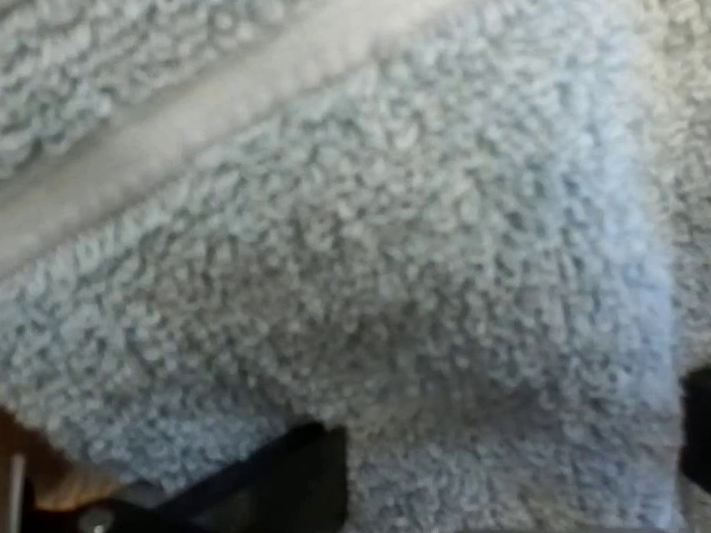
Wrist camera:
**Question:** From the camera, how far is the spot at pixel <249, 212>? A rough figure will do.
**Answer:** 11 centimetres

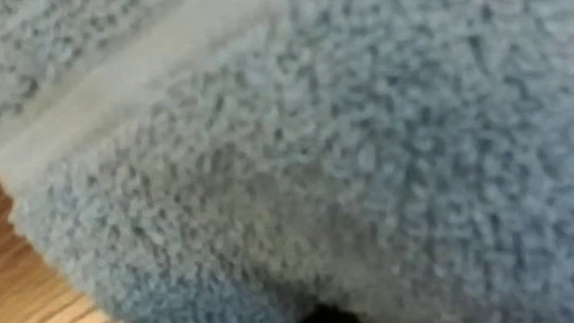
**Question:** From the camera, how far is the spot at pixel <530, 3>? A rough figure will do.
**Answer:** 10 centimetres

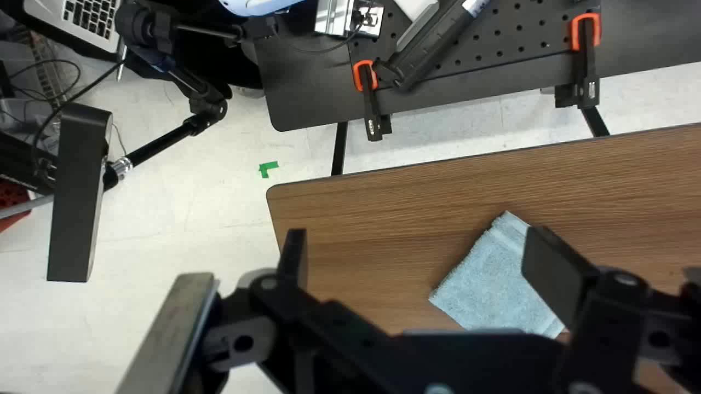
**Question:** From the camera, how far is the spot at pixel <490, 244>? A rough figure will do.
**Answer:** 59 centimetres

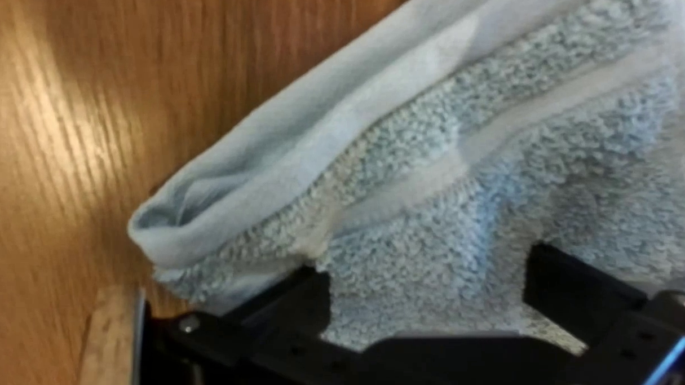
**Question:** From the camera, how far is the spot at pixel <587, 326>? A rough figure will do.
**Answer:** 11 centimetres

